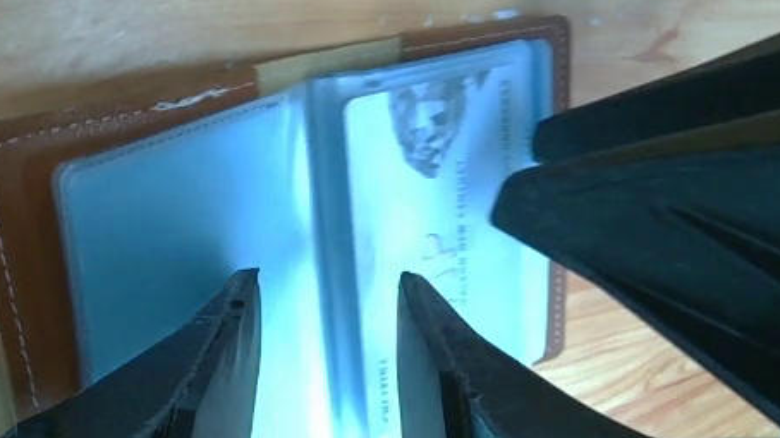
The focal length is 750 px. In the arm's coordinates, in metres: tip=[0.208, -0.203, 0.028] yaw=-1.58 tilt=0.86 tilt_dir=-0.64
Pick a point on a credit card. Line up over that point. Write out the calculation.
Credit card: pixel (432, 174)
Going straight down, the gripper lands at: (282, 264)
Gap right in the image: about 0.038 m
Gap up in the image: about 0.017 m
Image right, in the arm's axes = (cos(yaw), sin(yaw)) = (cos(-1.58), sin(-1.58)) = (-0.009, -1.000)
Image up, in the arm's axes = (-sin(yaw), cos(yaw)) = (1.000, -0.009)
Move = gap right * image right + gap up * image up = 0.038 * (-0.009, -1.000) + 0.017 * (1.000, -0.009) = (0.017, -0.038) m
Target = tip + move = (0.208, -0.203) + (0.017, -0.038) = (0.225, -0.241) m
Length of the move = sqrt(0.017^2 + (-0.038)^2) = 0.042 m
Lined up before moving (within 0.02 m)? 0.042 >= 0.02, so no
